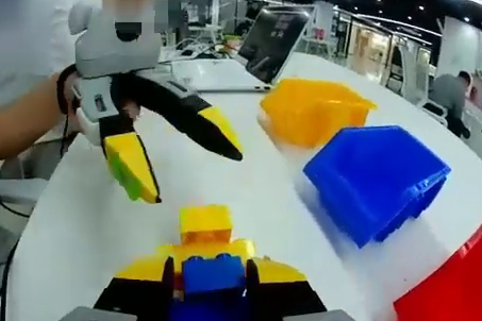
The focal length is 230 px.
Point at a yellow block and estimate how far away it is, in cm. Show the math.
Pixel: (205, 229)
Opposite edges: (178, 225), (232, 222)
Size in pixels = sqrt((232 - 178)^2 + (225 - 222)^2) = 54 px
Physical size: about 3.2 cm
Distance = focal length * physical size / size in pixels = 230 * 3.2 / 54 = 13.6 cm
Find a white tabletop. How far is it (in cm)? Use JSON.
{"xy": [215, 184], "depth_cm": 25.3}
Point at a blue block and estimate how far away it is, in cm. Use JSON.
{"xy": [210, 317], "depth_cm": 8.1}
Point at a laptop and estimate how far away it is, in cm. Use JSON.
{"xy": [273, 40], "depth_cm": 55.6}
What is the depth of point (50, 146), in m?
0.499
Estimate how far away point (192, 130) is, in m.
0.171
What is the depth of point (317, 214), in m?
0.214
